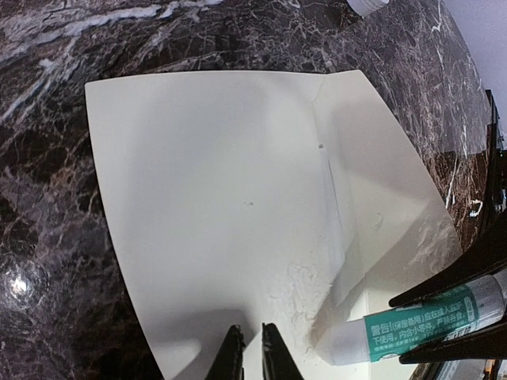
Q1. Suppose a toy car drives from the teal glue stick near column 386, row 334 straight to the photo's left side. Does it have to cross the middle of the photo?
A1. Yes.

Q2. If a printer prints this photo starting from its bottom edge, which of the envelope near column 270, row 197 or the teal glue stick near column 386, row 334 gets printed first?
A2. The teal glue stick.

Q3. If this image were projected onto a thin screen and watched from in front of the screen, would the teal glue stick near column 386, row 334 appear to the right or left of the envelope near column 270, row 197?
A3. Right.

